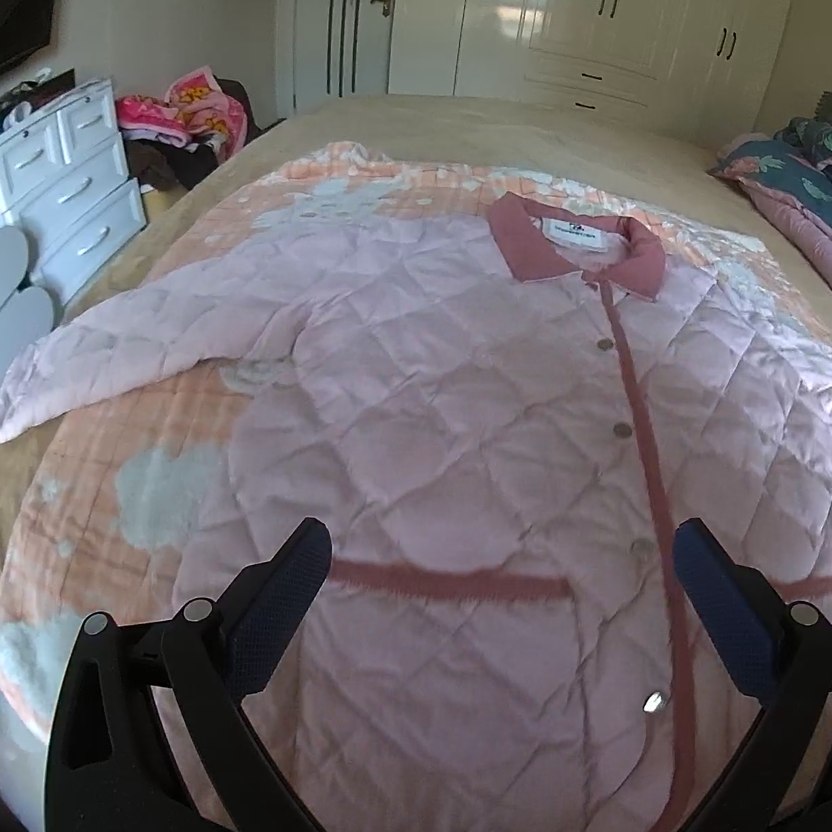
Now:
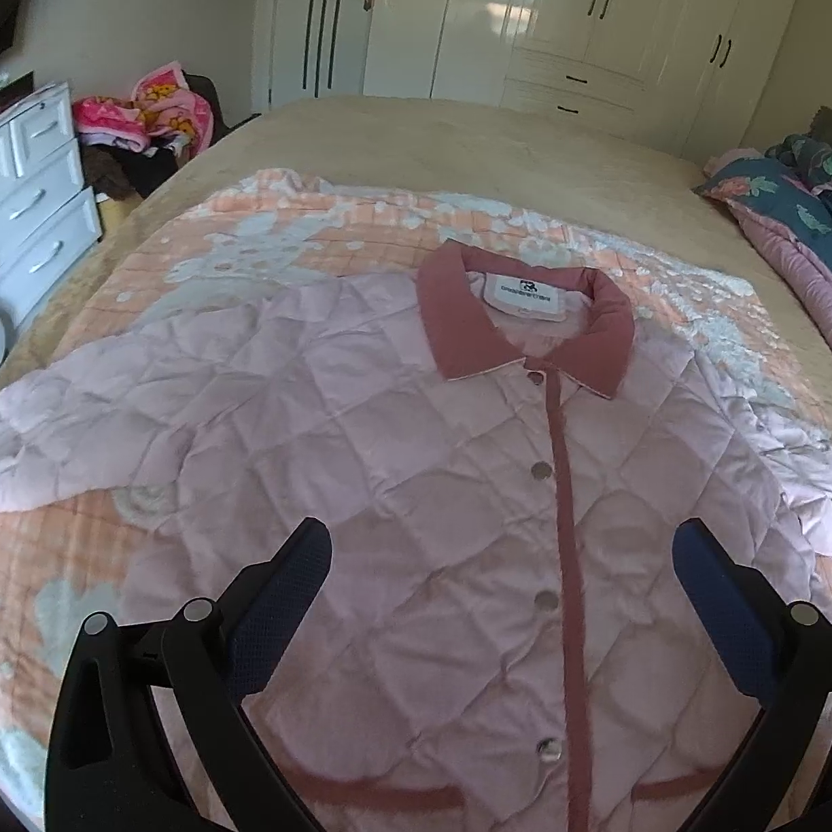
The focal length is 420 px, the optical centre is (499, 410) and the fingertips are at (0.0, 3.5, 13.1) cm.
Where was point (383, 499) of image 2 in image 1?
[483, 355]
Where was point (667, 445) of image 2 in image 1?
[701, 336]
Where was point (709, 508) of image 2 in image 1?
[742, 382]
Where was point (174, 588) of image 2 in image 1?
[293, 419]
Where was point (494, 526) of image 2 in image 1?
[573, 376]
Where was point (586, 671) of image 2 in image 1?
[663, 480]
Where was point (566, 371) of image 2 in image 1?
[615, 282]
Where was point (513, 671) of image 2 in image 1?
[604, 476]
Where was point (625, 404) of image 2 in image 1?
[665, 307]
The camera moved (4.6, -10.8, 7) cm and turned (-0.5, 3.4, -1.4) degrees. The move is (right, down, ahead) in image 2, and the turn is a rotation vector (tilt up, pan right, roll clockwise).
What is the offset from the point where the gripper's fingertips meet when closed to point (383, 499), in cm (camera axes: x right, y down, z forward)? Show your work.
Same point in image 1: (483, 355)
Lens distortion: small
With the camera's turn undone = (483, 355) rotated by (0.5, -3.4, 1.4) degrees = (459, 350)
Shift in y = 350 − 499 = -149 px
Pixels from centre = 350 − 410 = -60 px
Depth = (focal length × move down − pixels from centre × move ahead) ÷ shift = (420 × (-10.8) − (-60) × 7) ÷ (-149) = (-4536 − (-420)) ÷ (-149) = -4116 ÷ (-149) = 27.6 cm
Right of the camera ≈ -7.9 cm
Down from the camera ≈ 6.1 cm
Offset = (right, down, depth) − fingertips = (-7.9, 6.1, 27.6) − (0.0, 3.5, 13.1) = (-7.9, 2.6, 14.5) cm
Between the fingers? no
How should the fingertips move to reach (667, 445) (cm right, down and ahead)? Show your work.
Same point in image 1: (701, 336)
Lens distortion: too large to triangulate
Depth ≈ 34.6 cm
Right of the camera ≈ 14.7 cm
Down from the camera ≈ 3.1 cm
Offset = (right, down, depth) − fingertips = (14.7, 3.1, 34.6) − (0.0, 3.5, 13.1) = (14.7, -0.4, 21.5) cm
Between the fingers? no
